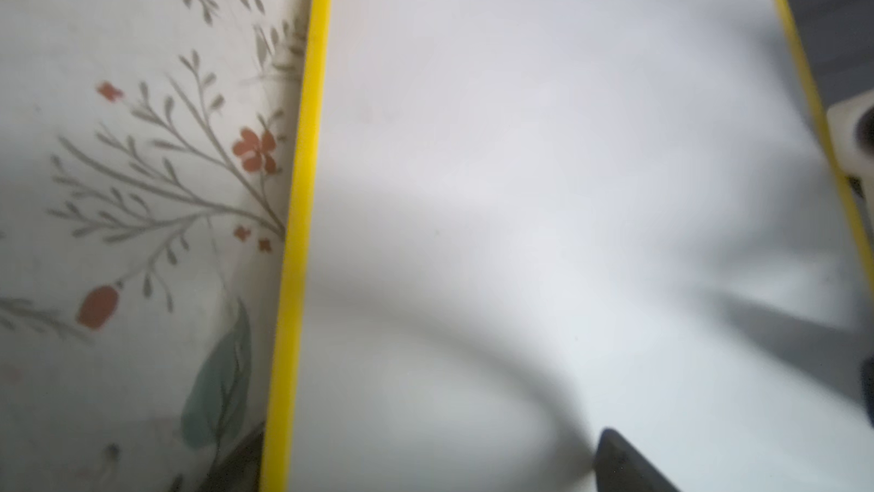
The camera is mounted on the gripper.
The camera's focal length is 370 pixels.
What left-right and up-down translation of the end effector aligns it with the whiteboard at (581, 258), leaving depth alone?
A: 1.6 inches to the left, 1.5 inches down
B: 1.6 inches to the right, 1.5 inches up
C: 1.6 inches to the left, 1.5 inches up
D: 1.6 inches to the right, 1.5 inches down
B
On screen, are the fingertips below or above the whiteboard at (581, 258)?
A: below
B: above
A
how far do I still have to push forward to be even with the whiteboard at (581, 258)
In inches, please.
1.0 inches
